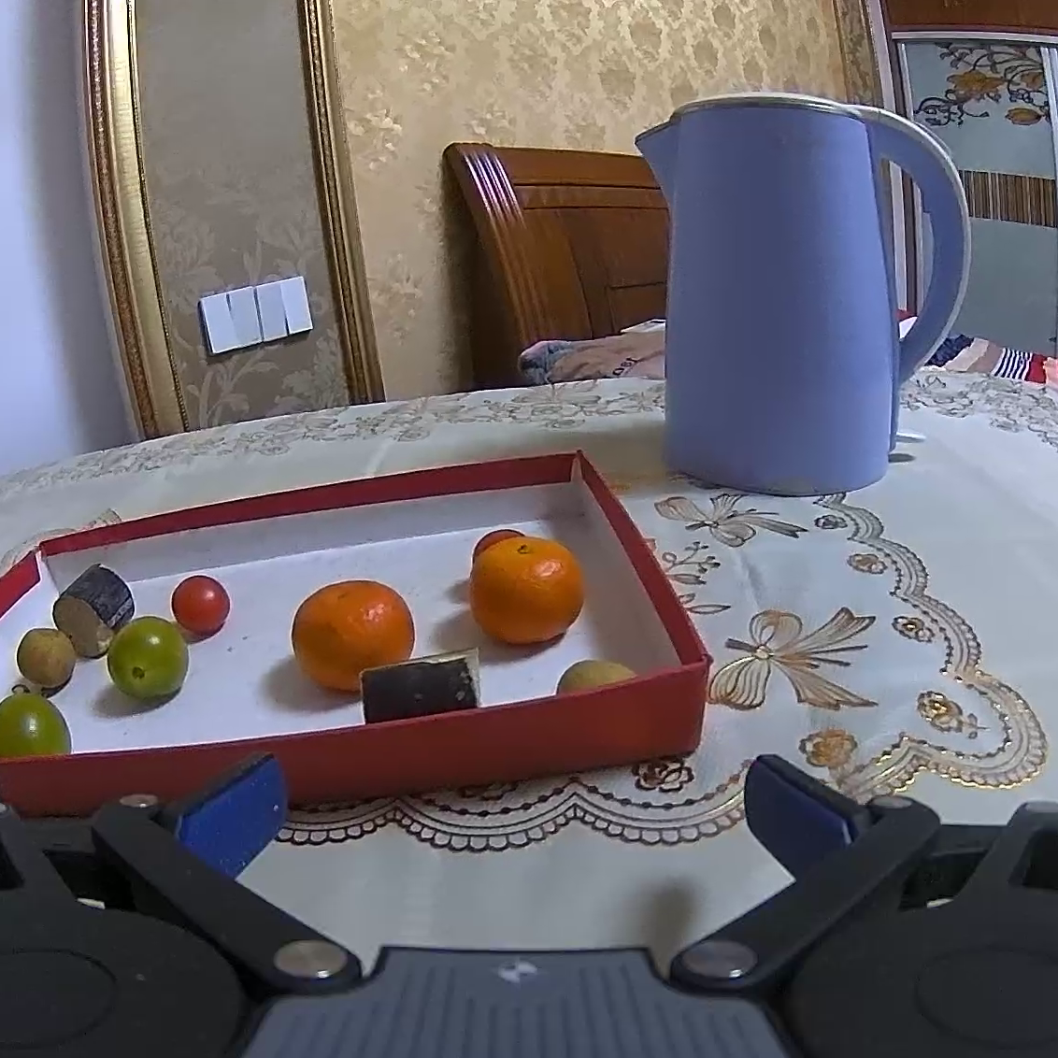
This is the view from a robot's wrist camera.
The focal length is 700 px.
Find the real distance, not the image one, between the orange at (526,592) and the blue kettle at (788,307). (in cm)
23.1 cm

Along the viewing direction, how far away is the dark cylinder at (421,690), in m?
0.195 m

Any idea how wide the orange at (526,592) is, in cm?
4.3 cm

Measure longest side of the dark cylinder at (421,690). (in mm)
35 mm

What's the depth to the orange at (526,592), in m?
0.251 m

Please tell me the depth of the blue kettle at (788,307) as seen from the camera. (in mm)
340 mm

